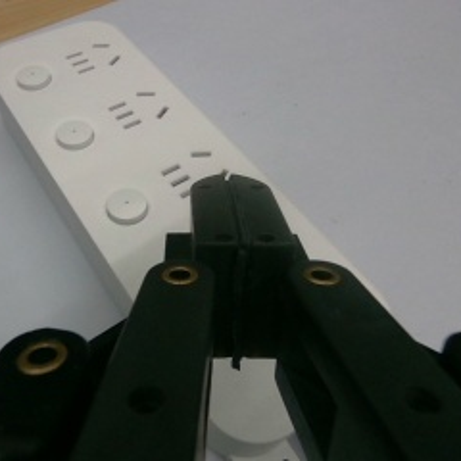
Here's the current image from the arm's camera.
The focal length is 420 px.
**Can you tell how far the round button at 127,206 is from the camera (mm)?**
144 mm

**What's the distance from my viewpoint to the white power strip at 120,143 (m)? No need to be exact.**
0.16 m

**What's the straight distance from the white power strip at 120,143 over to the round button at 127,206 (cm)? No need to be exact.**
3 cm

